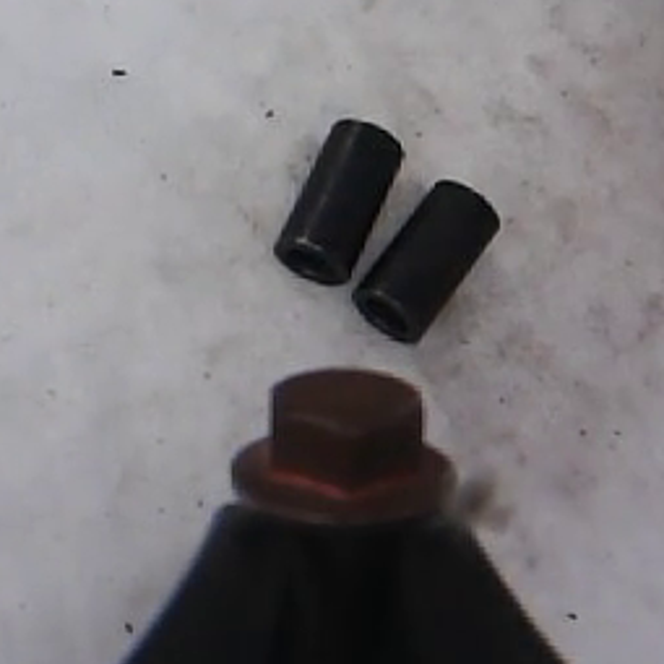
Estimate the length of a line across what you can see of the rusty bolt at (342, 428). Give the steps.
Physical span ≈ 1.3 cm
Endpoints: (342, 371), (342, 522)
Span in the image = 522 - 371 = 151 px
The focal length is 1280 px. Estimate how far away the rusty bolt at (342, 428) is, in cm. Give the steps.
Depth = focal length * physical span / span in the image = 1280 * 1.3 / 151 = 11.0 cm
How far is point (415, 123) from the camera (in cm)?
30.3
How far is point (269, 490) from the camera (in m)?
0.11
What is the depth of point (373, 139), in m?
0.28
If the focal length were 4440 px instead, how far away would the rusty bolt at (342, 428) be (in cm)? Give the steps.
Depth = focal length * physical span / span in the image = 4440 * 1.3 / 151 = 38.2 cm
